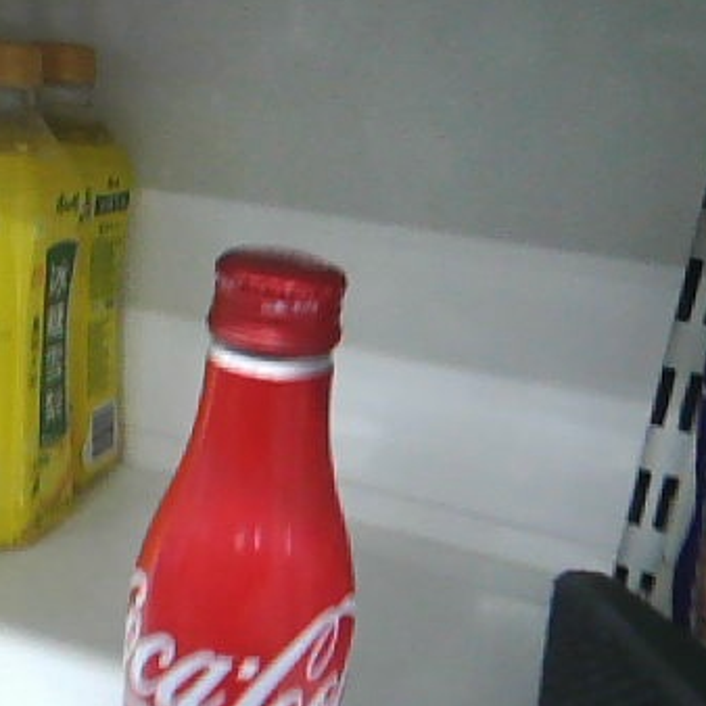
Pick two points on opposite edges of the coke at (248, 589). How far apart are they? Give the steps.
Physical size: about 4.9 cm
Opposite edges: (132, 580), (350, 598)
Size in pixels = sqrt((350 - 132)^2 + (598 - 580)^2) = 219 px
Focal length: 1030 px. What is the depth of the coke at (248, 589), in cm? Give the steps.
Depth = focal length * physical size / size in pixels = 1030 * 4.9 / 219 = 23.0 cm
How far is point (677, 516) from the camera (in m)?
0.487
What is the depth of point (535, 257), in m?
0.482
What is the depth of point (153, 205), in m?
0.541
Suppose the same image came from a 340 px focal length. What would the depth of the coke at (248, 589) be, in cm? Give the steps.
Depth = focal length * physical size / size in pixels = 340 * 4.9 / 219 = 7.6 cm
